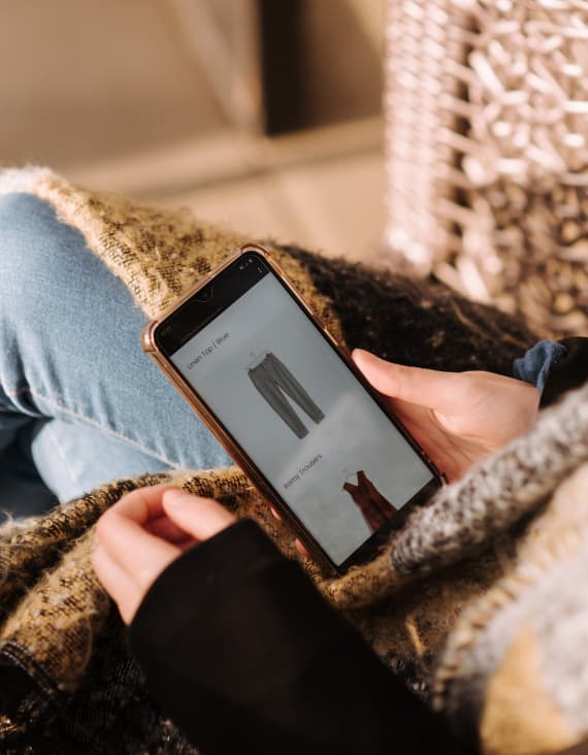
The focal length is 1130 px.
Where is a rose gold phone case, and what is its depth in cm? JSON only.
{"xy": [213, 420], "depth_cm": 50.9}
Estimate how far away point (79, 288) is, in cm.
56.6
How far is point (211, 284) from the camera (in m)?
0.52
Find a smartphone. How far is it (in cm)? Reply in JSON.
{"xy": [291, 408], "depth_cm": 52.9}
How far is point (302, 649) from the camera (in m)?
0.41
